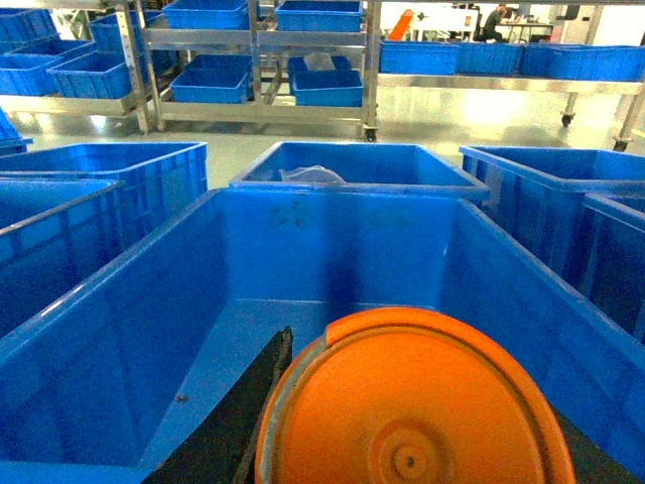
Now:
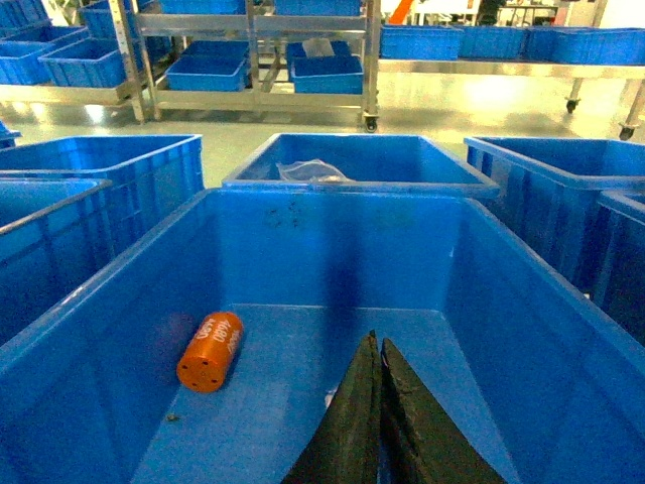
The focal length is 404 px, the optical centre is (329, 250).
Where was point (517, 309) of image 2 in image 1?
[503, 295]
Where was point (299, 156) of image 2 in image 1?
[301, 163]
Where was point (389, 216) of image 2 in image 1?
[386, 215]
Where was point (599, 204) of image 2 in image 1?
[583, 205]
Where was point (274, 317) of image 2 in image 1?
[277, 310]
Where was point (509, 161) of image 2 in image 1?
[501, 168]
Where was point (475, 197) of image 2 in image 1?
[467, 198]
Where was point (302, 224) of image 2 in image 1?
[304, 222]
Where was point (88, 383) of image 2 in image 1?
[111, 352]
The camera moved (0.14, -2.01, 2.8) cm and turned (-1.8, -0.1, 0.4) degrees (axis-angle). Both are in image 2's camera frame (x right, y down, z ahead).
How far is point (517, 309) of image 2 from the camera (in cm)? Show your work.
In image 1: (503, 295)
Lens distortion: small
Without the rotation = (503, 295) rotated by (1.8, 0.1, -0.4) degrees = (504, 281)
Shift in y = 281 - 309 = -28 px
Pixels from centre = 281 - 250 = 31 px
Depth = (focal length * move down - pixels from centre * move ahead) / shift = (404 * (-2.01) - 31 * 2.8) / (-28) = (-812.04 - 86.8) / (-28) = -898.84 / (-28) = 32.1 cm
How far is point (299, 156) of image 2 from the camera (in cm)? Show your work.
In image 1: (301, 163)
Lens distortion: small
Without the rotation = (301, 163) rotated by (1.8, 0.1, -0.4) degrees = (301, 150)
Shift in y = 150 - 156 = -6 px, too small to triangulate
Depth by eye: about 91.3 cm
